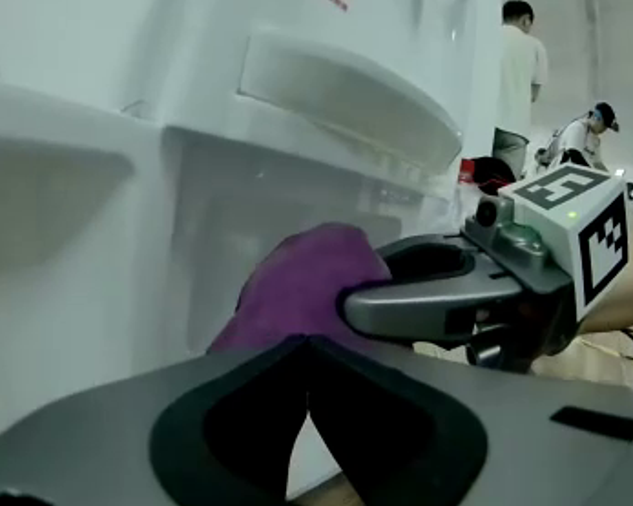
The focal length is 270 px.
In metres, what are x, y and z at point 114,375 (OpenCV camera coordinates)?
(-0.109, 0.071, 0.127)

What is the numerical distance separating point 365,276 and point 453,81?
264 millimetres

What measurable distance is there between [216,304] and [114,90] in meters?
0.153

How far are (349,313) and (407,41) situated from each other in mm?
251

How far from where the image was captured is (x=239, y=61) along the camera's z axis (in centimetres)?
10.7

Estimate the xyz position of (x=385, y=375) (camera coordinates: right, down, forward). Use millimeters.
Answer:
(21, 38, 83)

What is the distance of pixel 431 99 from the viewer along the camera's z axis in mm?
149

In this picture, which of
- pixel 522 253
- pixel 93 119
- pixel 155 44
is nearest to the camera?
pixel 93 119

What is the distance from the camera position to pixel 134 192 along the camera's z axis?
0.333ft

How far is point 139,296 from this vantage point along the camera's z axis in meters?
0.123

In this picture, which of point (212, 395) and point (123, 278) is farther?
point (123, 278)

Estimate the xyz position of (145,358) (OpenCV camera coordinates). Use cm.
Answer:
(-9.5, 6.3, 13.8)

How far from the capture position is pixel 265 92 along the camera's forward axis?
0.117 meters

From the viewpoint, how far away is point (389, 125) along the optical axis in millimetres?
158

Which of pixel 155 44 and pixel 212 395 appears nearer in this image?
pixel 212 395

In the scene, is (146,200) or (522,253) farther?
(522,253)

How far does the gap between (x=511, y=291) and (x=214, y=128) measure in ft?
0.578

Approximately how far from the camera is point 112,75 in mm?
92

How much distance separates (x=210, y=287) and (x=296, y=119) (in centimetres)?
12.7

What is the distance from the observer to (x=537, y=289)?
129 mm

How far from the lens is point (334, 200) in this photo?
233 millimetres

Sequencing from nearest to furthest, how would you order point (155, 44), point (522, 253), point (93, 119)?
point (93, 119) → point (155, 44) → point (522, 253)

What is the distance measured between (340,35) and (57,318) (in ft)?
0.817
